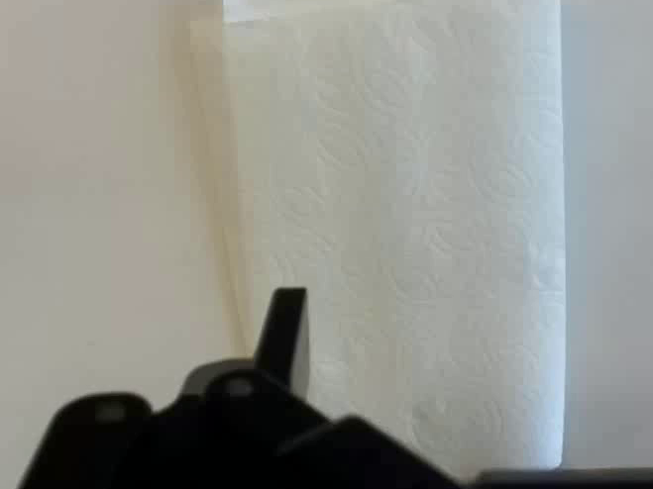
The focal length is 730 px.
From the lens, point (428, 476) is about 4 in away.
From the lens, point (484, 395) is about 16 in away.
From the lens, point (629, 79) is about 14 in away.
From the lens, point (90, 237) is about 15 in away.
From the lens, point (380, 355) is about 16 in away.
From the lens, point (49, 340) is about 16 in away.
